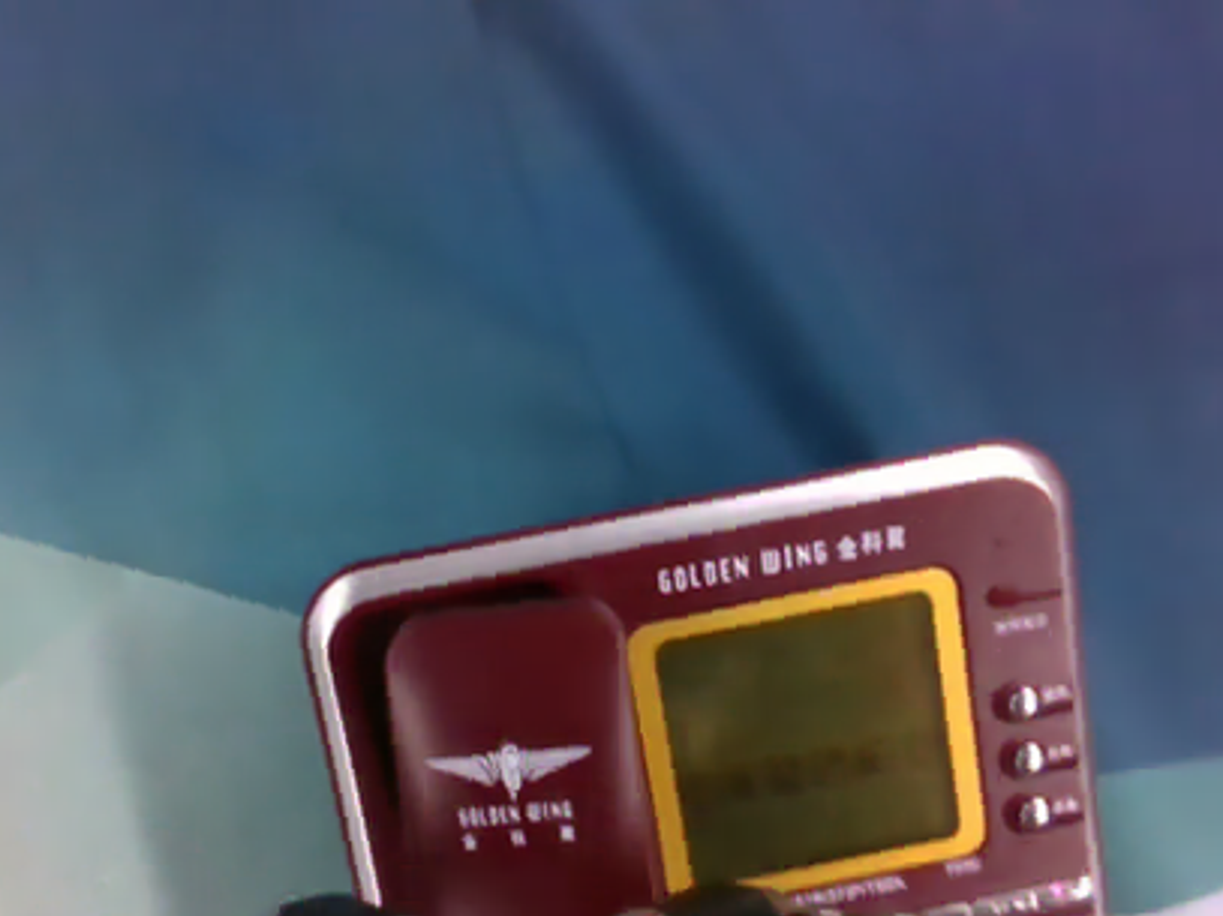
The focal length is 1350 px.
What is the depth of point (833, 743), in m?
0.285
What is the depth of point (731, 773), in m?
0.284
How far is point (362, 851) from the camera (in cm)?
28.2
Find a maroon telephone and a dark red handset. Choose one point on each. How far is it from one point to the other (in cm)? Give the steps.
Maroon telephone: at (731, 689), depth: about 28.3 cm
Dark red handset: at (530, 842), depth: about 27.1 cm
Difference across the image: about 5.1 cm
Depth difference = 28.3 - 27.1 = 1.2 cm
Distance = sqrt(difference across the image^2 + depth difference^2) = sqrt(5.1^2 + 1.2^2) = 5.2 cm
